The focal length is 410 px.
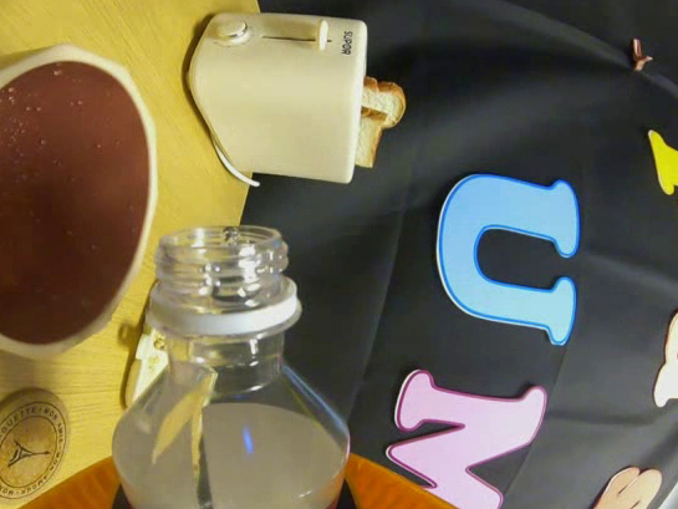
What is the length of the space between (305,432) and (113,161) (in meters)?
0.098

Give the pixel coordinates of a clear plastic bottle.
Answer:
[229,415]

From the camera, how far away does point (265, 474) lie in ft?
0.252

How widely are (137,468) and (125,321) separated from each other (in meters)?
0.256

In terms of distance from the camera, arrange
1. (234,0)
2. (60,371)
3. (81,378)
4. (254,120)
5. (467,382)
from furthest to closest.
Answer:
(467,382) → (234,0) → (254,120) → (81,378) → (60,371)

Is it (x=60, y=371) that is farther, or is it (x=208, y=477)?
(x=60, y=371)

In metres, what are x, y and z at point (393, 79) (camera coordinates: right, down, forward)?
(0.126, -0.393, 0.735)

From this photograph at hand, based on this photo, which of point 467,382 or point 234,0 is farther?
point 467,382

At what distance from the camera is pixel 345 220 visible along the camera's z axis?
66.6 cm

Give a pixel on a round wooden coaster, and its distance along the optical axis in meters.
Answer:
[20,444], 0.157 meters

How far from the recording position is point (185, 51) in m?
0.316

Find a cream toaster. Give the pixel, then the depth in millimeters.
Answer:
[281,97], 319 millimeters

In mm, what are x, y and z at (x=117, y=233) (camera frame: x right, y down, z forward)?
(-63, -8, 104)

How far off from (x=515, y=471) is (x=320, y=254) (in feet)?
1.924

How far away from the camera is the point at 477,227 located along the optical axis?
0.682 metres

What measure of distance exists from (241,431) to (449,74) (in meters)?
0.858

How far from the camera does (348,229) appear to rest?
66.4cm

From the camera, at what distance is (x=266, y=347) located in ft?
0.276

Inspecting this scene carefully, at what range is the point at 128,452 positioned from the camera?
3.06 inches

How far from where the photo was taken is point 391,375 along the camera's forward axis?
24.48 inches
